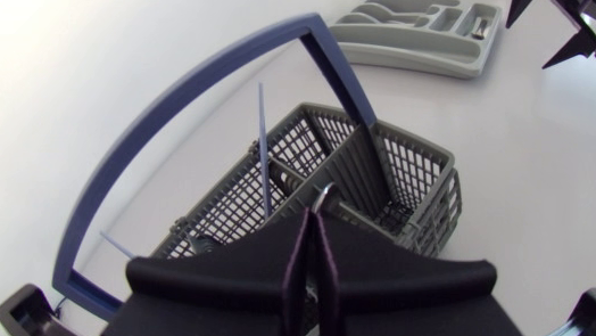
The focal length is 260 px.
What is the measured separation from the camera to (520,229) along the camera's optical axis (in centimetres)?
16.8

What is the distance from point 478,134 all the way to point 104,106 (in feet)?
2.303

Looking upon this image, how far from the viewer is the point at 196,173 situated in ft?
1.563

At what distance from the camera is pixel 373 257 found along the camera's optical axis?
5.4 centimetres

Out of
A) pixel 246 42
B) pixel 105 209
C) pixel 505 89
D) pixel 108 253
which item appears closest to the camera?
pixel 246 42

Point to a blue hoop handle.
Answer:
(173, 101)

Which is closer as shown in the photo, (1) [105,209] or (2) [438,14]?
(2) [438,14]

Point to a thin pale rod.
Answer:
(263, 141)

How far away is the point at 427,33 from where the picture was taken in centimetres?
36.1

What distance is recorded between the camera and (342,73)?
141 mm

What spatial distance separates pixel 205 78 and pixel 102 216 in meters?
0.659

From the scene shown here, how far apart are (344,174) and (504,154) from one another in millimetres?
198

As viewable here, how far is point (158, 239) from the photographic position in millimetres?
406

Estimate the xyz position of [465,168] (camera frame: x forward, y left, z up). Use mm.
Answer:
(237, -180, -2)

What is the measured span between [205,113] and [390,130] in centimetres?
56.7

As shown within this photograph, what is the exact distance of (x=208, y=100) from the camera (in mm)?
624

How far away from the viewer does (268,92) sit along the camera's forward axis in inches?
21.64

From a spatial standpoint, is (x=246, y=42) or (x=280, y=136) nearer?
(x=246, y=42)

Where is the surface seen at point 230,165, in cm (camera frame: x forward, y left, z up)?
(44.0, 11.8, 0.3)
